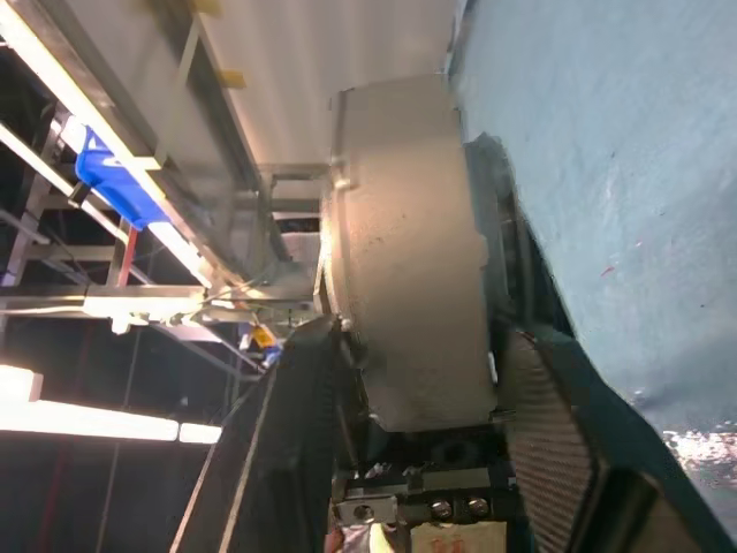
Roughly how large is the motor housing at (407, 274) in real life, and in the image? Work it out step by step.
Real span ≈ 7.8 cm
Edges: (379, 84), (431, 430)
Apparent span = sqrt((431 - 379)^2 + (430 - 84)^2) = 350 px
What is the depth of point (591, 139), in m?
0.275
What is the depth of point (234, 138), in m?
0.917
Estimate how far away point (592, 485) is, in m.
0.060
